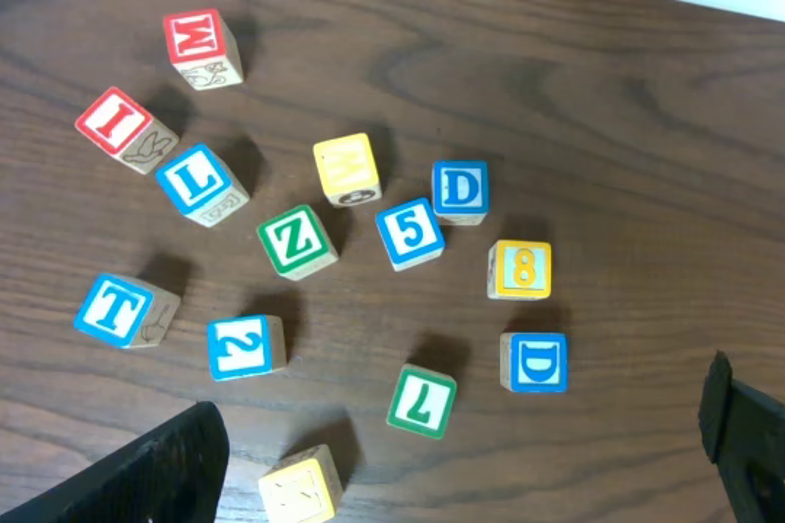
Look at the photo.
**Question:** Does the green-edged cube at 426,390 have a width larger than 1.7 in? Return a boolean.
**Answer:** false

**Question:** Let me check the distance from the green-edged cube at 426,390 to the block at 117,124.
**Answer:** 8.5 in

**Question:** Guess how far the green-edged cube at 426,390 is from the lens.
**Answer:** 9.6 in

